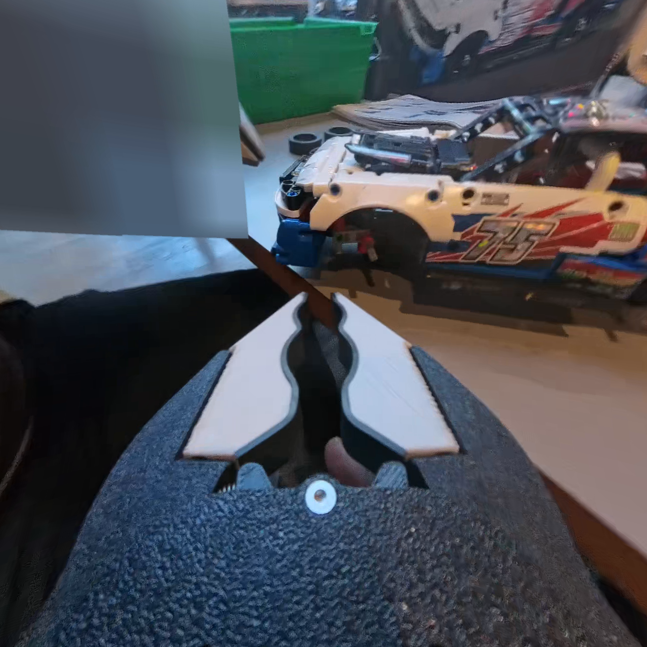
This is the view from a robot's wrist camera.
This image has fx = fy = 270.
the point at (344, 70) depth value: 17.3 inches
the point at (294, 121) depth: 17.5 inches
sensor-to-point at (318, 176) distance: 5.8 inches
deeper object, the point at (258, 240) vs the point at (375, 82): the point at (375, 82)
